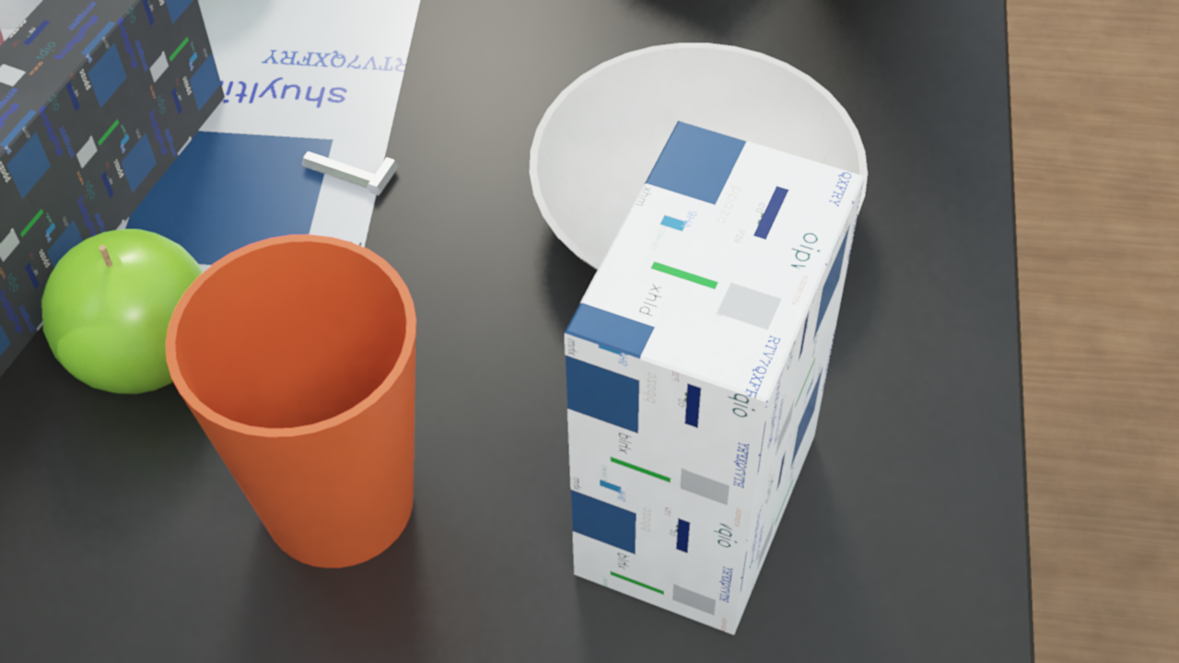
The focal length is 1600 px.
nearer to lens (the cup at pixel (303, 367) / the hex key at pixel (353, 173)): The cup
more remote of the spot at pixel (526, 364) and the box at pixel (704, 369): The spot at pixel (526, 364)
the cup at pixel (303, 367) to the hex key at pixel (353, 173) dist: 137 millimetres
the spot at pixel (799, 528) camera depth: 600 millimetres
